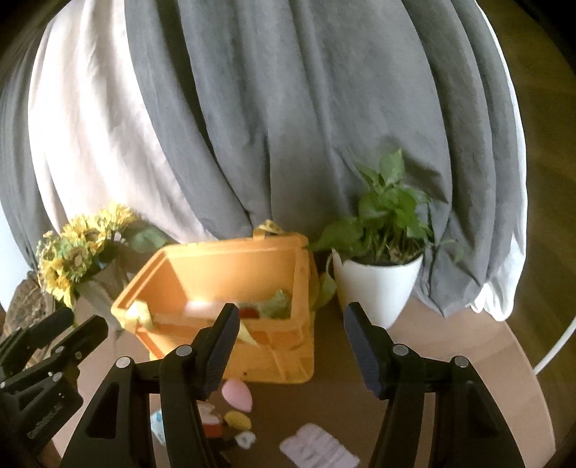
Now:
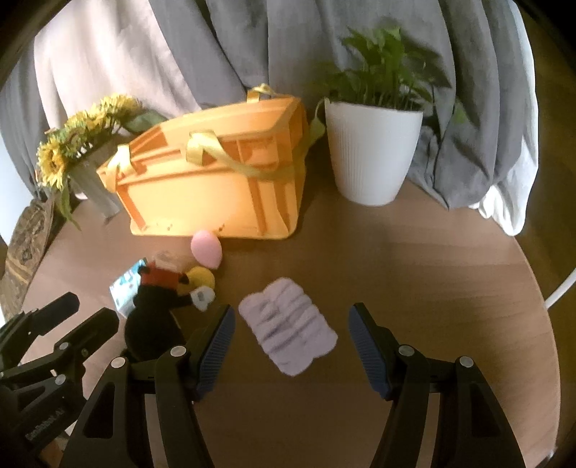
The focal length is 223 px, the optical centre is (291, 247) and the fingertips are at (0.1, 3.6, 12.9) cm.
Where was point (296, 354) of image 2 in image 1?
out of view
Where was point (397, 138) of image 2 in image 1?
[400, 282]
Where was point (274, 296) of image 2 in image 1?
[309, 441]
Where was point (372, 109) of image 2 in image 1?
[379, 268]
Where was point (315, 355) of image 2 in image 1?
out of view
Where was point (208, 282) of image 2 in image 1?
[246, 426]
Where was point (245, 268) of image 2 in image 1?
[274, 409]
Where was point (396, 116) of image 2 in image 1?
[400, 270]
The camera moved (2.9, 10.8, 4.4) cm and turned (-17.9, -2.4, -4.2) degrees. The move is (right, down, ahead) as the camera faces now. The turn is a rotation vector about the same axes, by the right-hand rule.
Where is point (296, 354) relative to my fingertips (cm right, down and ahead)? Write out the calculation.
Match in image 1: out of view, so can't triangulate
Depth ≈ 15.5 cm
Right of the camera ≈ 0.4 cm
Down from the camera ≈ 8.1 cm
From the fingertips = (right, down, depth) - fingertips = (0.4, 8.1, 15.5) - (0.1, 3.6, 12.9) = (0.3, 4.5, 2.6) cm
If I closed now, would that point be between the fingertips? no
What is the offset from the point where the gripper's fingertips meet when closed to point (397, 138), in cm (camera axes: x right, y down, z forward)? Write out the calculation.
Match in image 1: (400, 282)
Lens distortion: too large to triangulate
Depth ≈ 22.3 cm
Right of the camera ≈ 12.8 cm
Down from the camera ≈ -13.1 cm
From the fingertips = (right, down, depth) - fingertips = (12.8, -13.1, 22.3) - (0.1, 3.6, 12.9) = (12.7, -16.7, 9.4) cm
If I closed now, would that point be between the fingertips? no
